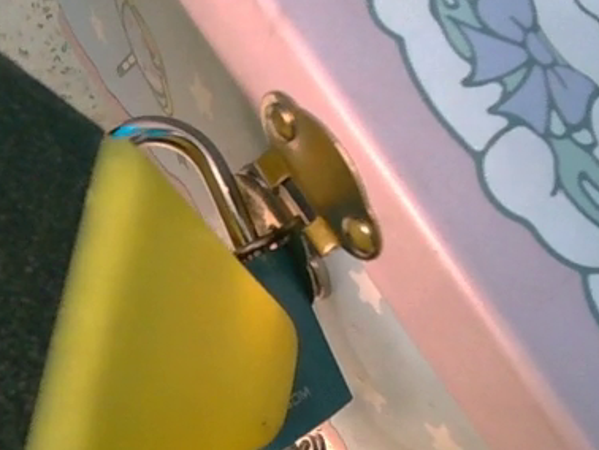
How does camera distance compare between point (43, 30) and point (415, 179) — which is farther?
point (43, 30)

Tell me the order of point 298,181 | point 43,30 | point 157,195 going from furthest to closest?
point 43,30, point 298,181, point 157,195

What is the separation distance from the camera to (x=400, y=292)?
0.235ft

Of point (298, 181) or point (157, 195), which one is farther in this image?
point (298, 181)

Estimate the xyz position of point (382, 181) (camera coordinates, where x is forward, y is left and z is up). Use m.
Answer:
(0.064, -0.008, 0.004)

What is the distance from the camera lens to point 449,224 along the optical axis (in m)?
0.06

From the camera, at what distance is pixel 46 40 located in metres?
0.19

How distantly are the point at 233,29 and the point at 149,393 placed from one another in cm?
4.2

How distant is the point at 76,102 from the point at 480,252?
0.15m

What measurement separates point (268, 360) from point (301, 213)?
0.063ft

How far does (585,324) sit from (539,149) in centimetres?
1.9

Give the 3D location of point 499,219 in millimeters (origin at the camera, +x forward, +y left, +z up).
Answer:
(63, -20, 1)

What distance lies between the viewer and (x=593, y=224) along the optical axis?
0.214 ft

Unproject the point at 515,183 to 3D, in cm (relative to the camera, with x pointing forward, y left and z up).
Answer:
(6.5, -2.2, 0.4)

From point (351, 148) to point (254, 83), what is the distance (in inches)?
0.65

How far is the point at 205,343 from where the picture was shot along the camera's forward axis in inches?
2.45

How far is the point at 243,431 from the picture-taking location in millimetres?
70

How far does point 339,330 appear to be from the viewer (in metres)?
0.10

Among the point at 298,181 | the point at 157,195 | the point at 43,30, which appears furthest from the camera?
the point at 43,30

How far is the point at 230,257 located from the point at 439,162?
0.078 ft

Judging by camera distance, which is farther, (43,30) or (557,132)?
(43,30)

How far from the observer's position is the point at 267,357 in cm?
7.4

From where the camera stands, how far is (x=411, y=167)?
6.3 cm
